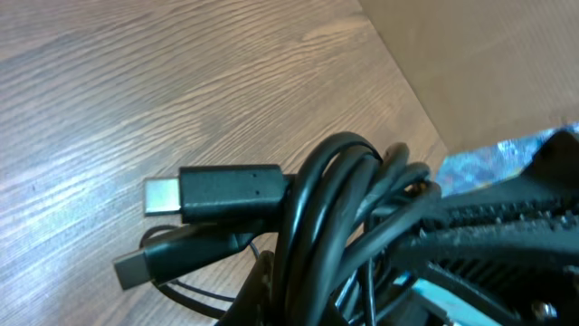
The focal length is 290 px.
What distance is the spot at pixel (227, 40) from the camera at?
about 0.467 meters

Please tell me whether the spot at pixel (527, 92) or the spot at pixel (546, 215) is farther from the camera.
the spot at pixel (527, 92)

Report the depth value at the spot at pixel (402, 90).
about 0.717 meters

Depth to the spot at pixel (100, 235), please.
about 0.313 meters

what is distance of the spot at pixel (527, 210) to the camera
about 0.110 meters

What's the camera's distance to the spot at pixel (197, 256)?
about 0.096 meters

